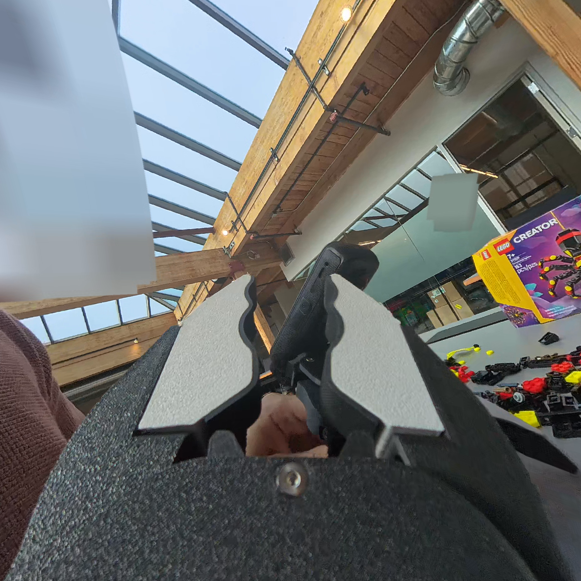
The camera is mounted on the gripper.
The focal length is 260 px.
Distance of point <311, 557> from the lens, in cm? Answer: 3.9 centimeters
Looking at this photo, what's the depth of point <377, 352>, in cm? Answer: 8.1 centimeters
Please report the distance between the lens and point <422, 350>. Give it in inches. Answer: 3.3 inches
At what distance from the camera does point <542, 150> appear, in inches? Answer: 114.4 inches
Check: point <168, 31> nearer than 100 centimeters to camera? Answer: no
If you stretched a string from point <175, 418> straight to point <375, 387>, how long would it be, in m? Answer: 0.052 meters
